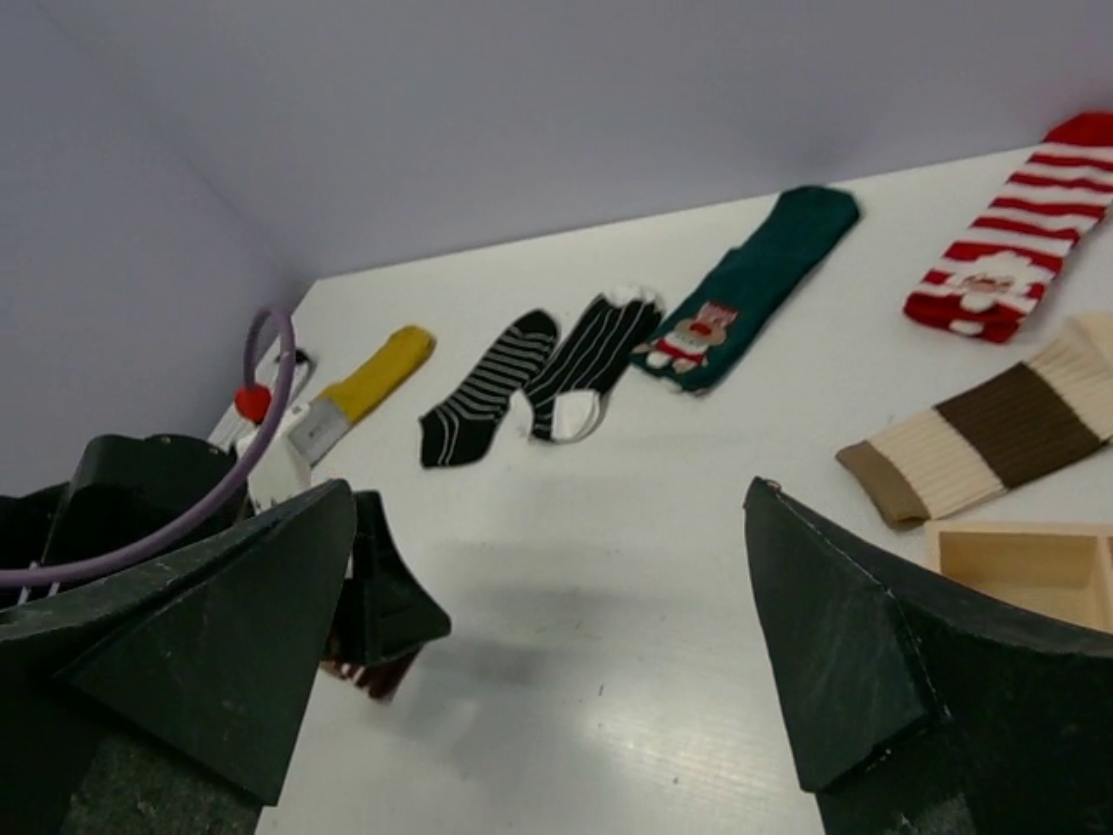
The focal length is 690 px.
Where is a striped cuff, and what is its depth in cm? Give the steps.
Location: (1040, 416)
Endpoints: (975, 387), (1029, 481)
Size in the image = √((1029 − 975)² + (481 − 387)²) = 108 px
Actual size ≈ 7.4 cm
Distance from the camera = focal length × actual size / size in the image = 690 × 7.4 / 108 = 47.3 cm
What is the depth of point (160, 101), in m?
0.845
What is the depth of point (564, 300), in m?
0.743
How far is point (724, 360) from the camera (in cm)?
58.0
